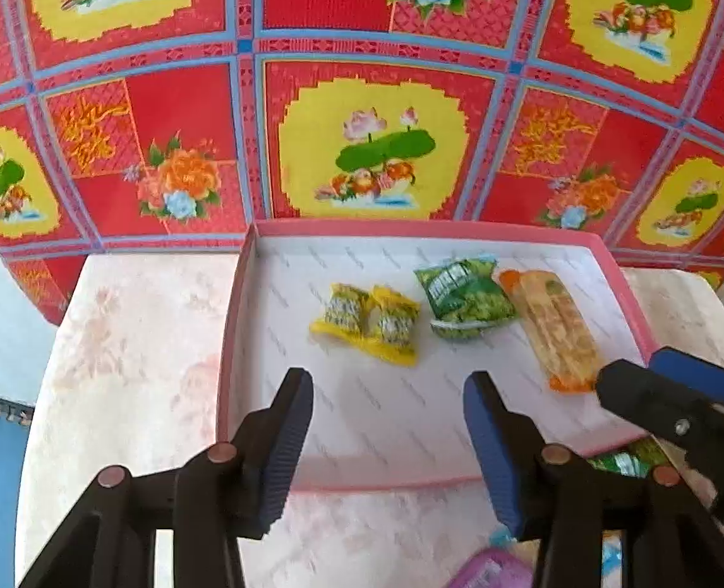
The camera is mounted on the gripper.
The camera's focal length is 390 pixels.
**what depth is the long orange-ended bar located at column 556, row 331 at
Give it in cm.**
about 23.0 centimeters

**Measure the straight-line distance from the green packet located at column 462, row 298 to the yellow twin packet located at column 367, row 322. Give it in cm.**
about 6.1 centimeters

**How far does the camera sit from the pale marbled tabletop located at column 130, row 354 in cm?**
about 21.8 centimeters

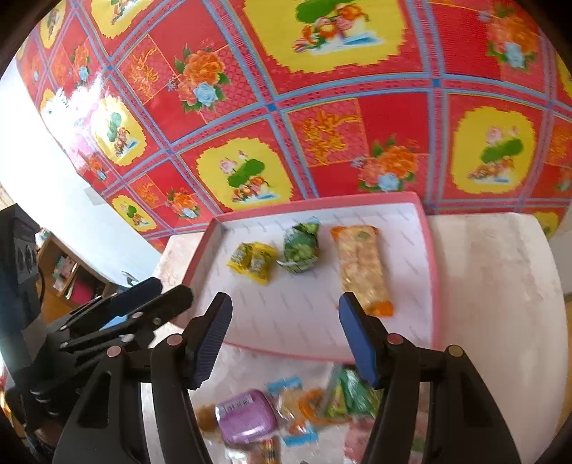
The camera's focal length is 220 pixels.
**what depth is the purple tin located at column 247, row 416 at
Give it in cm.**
about 14.5 centimeters

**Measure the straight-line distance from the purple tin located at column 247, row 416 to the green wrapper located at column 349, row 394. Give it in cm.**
about 9.3 centimeters

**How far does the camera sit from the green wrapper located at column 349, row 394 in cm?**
about 12.5 centimeters

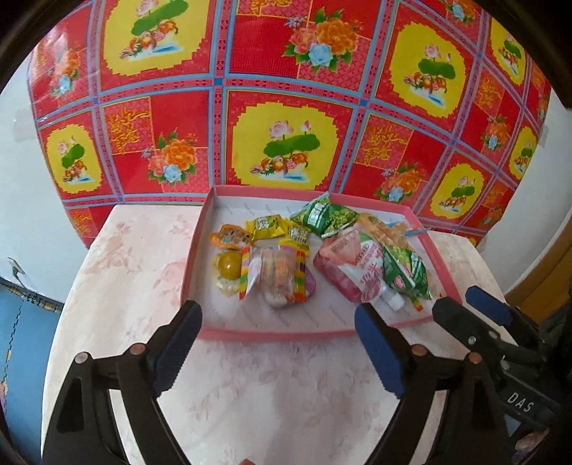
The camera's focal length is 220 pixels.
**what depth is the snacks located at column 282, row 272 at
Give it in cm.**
about 16.5 centimeters

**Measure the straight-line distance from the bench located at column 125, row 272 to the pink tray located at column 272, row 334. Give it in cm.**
about 15.9 centimeters

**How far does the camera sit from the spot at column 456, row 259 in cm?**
about 26.6 centimeters

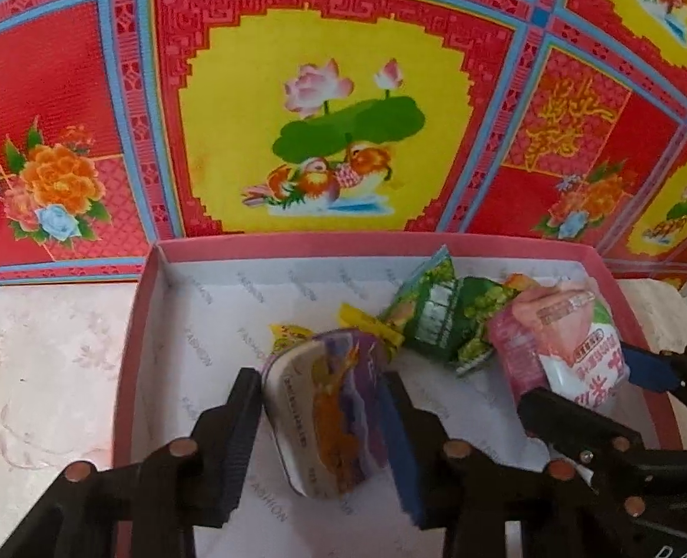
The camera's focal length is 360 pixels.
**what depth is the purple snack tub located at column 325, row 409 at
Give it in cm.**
about 11.7 centimeters

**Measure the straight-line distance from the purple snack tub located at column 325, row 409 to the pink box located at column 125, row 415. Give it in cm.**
about 7.4 centimeters

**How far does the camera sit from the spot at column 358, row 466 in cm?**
about 12.0 centimeters

